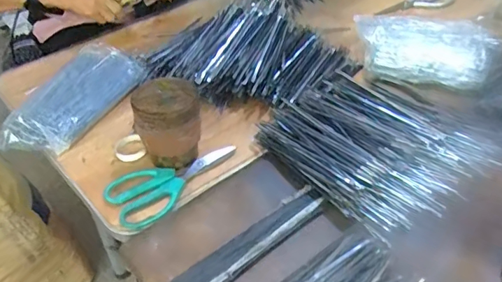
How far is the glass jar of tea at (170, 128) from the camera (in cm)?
64.2
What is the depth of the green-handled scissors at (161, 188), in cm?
64.0
